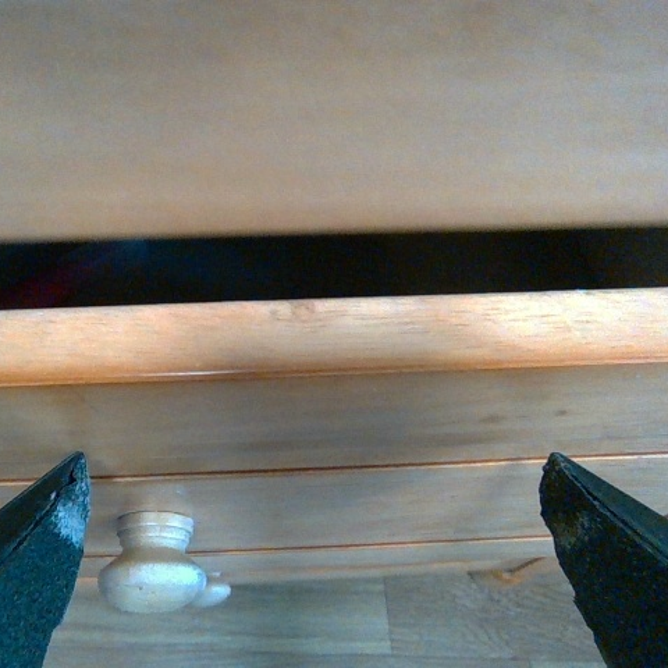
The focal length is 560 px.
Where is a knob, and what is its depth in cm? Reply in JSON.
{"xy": [153, 564], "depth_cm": 11.2}
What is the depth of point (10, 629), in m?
0.074
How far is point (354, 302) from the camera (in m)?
0.076
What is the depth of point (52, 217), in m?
0.075
